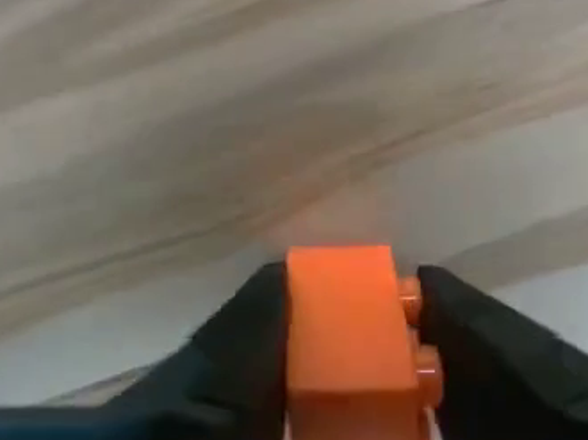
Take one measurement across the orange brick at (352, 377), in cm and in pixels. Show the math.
Real size ≈ 2.2 cm
Opposite edges: (287, 377), (441, 377)
Size in the image = 441 − 287 = 154 px
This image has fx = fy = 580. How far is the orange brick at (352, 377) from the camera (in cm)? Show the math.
Distance from the camera = focal length × real size ÷ size in the image = 580 × 2.2 ÷ 154 = 8.3 cm
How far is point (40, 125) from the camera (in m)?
0.09
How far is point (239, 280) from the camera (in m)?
0.11
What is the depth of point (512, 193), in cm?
10.8
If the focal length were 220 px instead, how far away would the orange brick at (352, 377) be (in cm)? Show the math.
Distance from the camera = focal length × real size ÷ size in the image = 220 × 2.2 ÷ 154 = 3.1 cm
